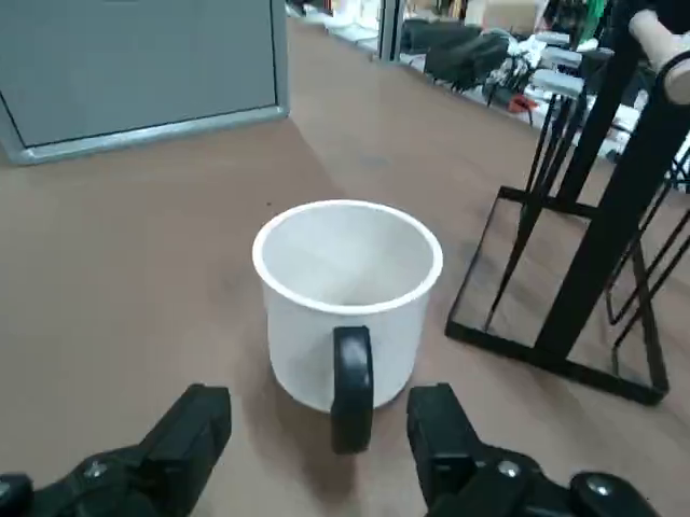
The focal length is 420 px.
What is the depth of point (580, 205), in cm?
41.8
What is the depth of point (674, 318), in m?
0.31
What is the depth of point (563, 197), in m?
0.42
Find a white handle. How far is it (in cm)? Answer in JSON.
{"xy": [662, 45], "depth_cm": 21.5}
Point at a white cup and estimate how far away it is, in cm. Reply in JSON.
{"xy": [348, 269], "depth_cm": 26.9}
